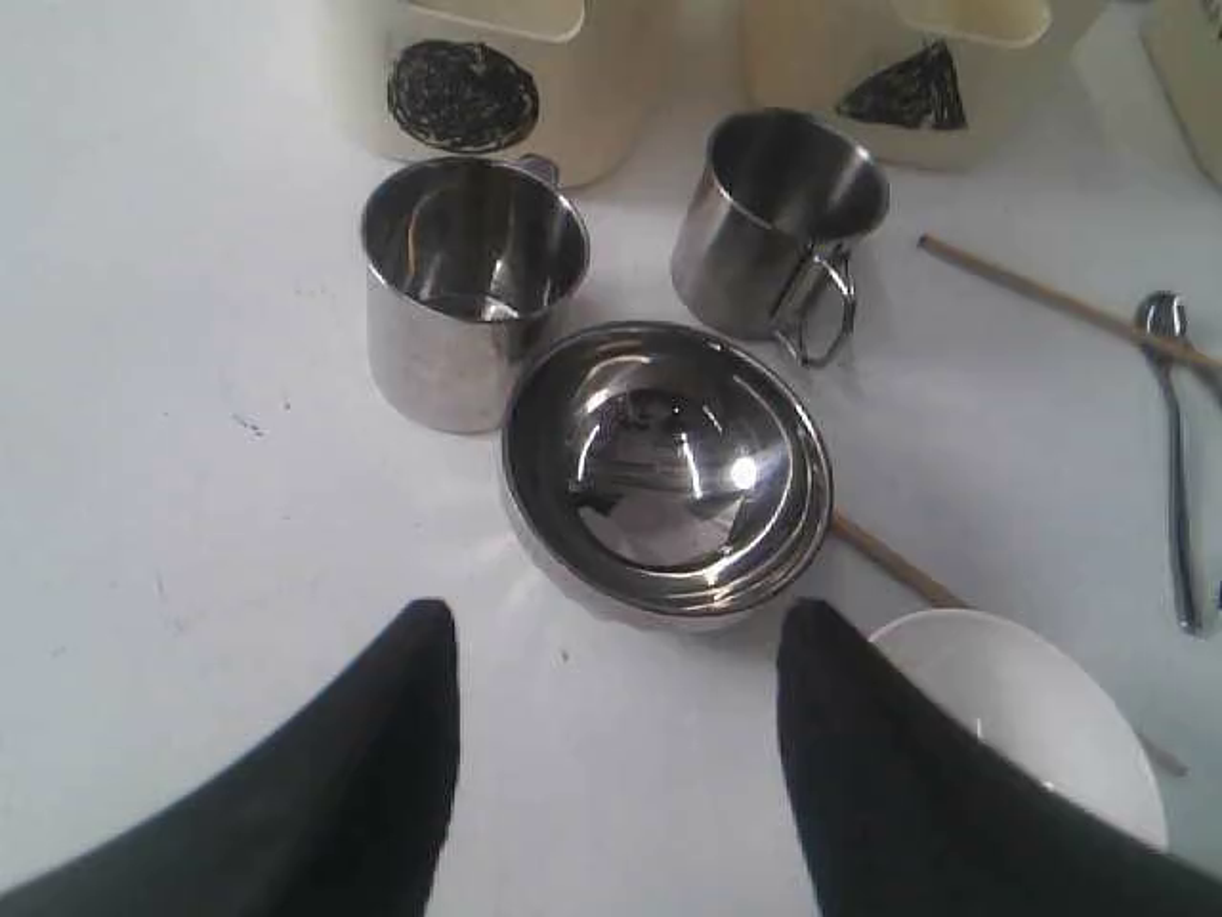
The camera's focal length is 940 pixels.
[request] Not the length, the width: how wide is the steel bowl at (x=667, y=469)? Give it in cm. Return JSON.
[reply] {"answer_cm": 11.4}
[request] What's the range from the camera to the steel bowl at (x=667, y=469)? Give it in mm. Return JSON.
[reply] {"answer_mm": 347}
